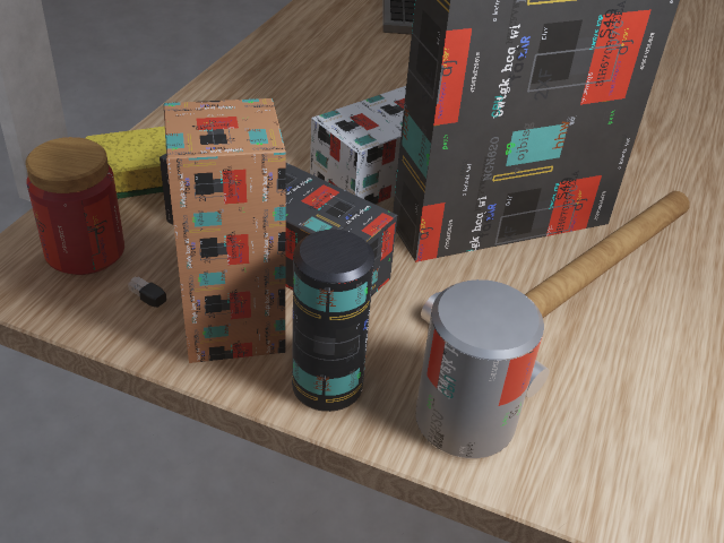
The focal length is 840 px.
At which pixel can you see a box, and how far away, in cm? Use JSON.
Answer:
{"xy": [229, 225], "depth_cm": 56.6}

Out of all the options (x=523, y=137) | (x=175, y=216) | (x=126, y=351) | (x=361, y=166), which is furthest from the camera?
(x=361, y=166)

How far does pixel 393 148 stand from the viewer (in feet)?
2.57

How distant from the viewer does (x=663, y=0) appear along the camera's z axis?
65.8cm

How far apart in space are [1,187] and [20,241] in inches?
56.86

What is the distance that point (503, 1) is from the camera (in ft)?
1.99

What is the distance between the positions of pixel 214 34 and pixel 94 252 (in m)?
2.19

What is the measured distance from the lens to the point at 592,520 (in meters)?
0.56

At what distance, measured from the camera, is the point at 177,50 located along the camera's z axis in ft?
8.65

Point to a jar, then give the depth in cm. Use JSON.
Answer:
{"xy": [75, 205], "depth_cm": 66.0}

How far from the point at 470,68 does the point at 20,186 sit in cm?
161.8

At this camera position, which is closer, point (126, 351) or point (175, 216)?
point (175, 216)

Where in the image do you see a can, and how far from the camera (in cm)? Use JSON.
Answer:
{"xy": [476, 367], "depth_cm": 52.8}

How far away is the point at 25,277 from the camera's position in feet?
2.32

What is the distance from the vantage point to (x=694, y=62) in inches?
42.89

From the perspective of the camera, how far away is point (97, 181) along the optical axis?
0.66 m

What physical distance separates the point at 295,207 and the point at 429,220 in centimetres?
11.8

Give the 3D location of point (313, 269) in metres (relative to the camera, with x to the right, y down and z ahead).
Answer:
(-0.030, -0.001, 0.533)

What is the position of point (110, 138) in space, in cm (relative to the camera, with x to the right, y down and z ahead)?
(-24.1, -12.7, 81.3)

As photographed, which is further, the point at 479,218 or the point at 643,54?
the point at 479,218

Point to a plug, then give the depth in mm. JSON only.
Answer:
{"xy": [147, 292], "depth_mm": 683}
